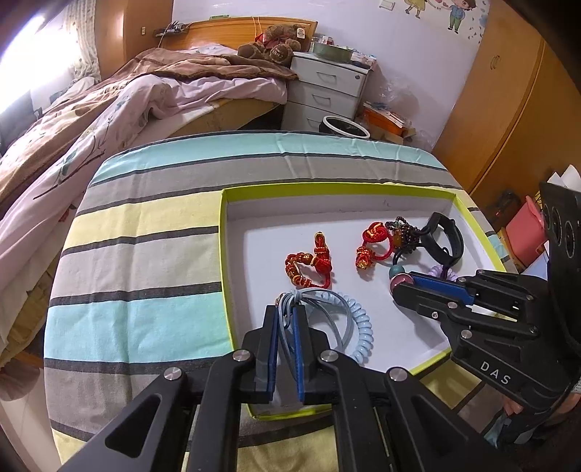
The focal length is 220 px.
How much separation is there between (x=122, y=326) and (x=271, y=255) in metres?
0.12

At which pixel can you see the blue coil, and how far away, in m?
(359, 326), 0.136 m

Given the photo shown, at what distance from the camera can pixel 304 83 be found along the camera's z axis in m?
0.92

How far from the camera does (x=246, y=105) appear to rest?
0.79 meters

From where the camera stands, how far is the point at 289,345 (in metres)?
0.12

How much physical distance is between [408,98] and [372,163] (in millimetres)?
1399

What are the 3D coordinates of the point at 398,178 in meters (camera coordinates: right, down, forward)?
(0.152, -0.104, 0.268)

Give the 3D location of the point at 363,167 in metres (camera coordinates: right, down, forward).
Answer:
(0.098, -0.112, 0.263)

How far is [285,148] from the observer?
0.839 feet

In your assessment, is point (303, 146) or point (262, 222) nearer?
point (262, 222)

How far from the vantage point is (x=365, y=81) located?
0.83 metres

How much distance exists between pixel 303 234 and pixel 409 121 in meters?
1.59

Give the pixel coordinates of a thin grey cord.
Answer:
(290, 301)

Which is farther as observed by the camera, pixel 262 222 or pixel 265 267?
pixel 262 222

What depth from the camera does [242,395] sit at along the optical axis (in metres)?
0.07

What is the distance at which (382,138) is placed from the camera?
118.0cm

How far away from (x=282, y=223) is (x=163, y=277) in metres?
0.10

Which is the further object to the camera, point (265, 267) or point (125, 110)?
point (125, 110)

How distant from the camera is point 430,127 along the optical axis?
115.4 centimetres
